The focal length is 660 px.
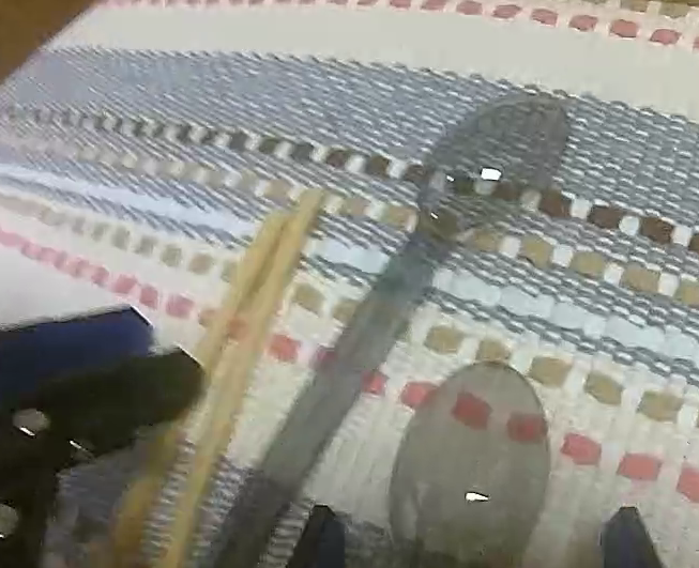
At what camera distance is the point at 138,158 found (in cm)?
22.6

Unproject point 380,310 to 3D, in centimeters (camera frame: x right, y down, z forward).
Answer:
(0.8, 0.7, 16.2)

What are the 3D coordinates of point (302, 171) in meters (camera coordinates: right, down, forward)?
(-0.014, -0.033, 0.193)

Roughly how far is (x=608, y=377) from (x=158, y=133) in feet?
0.572

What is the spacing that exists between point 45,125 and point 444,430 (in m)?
0.227

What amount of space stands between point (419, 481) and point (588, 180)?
0.086 m

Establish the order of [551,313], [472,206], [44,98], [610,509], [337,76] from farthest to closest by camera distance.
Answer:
[44,98], [337,76], [472,206], [551,313], [610,509]

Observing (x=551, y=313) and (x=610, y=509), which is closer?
(x=610, y=509)

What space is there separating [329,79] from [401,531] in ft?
0.466

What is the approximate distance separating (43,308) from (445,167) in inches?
5.59

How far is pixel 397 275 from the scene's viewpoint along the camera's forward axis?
0.538ft

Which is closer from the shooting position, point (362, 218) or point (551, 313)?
point (551, 313)

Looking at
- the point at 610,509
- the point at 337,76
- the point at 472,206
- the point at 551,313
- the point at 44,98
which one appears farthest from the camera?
the point at 44,98

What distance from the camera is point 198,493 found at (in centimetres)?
15.7

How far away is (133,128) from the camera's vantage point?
237 mm

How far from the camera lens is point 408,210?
6.78 inches

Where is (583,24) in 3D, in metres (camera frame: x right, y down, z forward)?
(0.068, -0.083, 0.184)

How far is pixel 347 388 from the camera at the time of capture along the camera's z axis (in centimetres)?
15.5

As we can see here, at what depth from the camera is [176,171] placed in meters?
0.214

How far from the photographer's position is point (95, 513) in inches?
6.55

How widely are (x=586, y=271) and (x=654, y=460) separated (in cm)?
4.7

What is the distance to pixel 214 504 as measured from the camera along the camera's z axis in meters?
0.154
